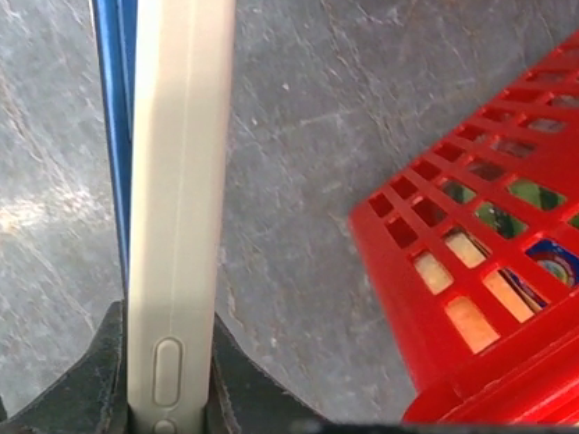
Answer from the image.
In this image, the depth of point (43, 113) is roughly 33.0 cm.
The depth of point (518, 13) is 36.2 cm.
Looking through the camera, point (6, 284) is about 35.4 cm away.
Along the camera's viewing axis, point (550, 118) is 28.4 cm out.
